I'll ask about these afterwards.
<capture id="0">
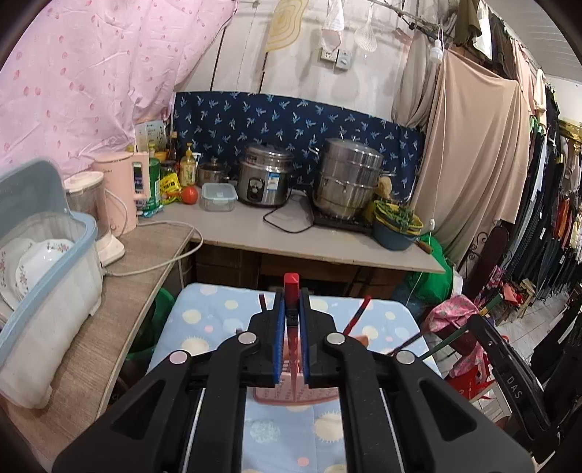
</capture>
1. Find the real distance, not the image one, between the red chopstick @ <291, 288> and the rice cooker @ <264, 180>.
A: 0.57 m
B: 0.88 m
B
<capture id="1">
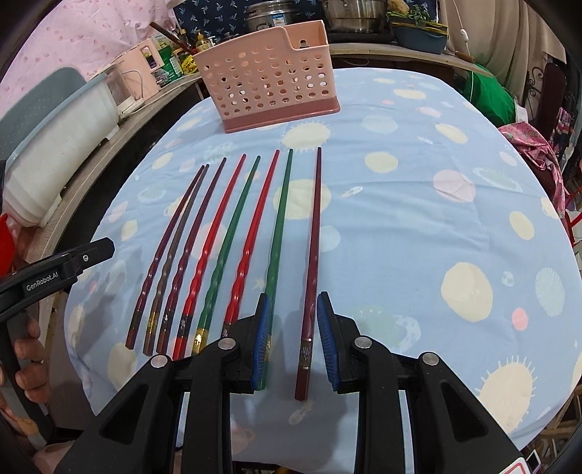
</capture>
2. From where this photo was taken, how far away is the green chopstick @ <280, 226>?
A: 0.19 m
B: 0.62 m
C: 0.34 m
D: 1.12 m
A
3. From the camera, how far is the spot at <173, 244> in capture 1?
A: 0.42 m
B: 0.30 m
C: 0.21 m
C
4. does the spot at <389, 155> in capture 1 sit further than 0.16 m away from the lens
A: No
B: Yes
B
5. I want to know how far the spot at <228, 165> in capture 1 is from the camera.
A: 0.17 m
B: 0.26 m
B
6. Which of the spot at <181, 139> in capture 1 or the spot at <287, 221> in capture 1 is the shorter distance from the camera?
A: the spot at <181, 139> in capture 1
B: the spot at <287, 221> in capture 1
B
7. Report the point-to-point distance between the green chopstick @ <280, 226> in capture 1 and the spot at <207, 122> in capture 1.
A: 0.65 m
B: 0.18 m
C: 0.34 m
C
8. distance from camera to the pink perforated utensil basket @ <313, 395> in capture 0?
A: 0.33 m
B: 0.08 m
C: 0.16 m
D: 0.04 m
A
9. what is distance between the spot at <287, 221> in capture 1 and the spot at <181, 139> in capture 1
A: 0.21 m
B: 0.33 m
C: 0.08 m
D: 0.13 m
B
